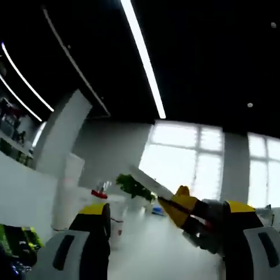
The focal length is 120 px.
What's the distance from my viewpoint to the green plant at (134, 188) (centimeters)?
92.6 centimeters.

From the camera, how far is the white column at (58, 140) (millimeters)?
2291 millimeters.

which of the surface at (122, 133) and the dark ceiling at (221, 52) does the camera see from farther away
The surface at (122, 133).

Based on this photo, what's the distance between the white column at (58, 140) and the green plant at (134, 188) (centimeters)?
225.8 centimeters.

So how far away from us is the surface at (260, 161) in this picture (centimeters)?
163.0 centimeters.

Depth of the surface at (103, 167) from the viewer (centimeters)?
278.4 centimeters.

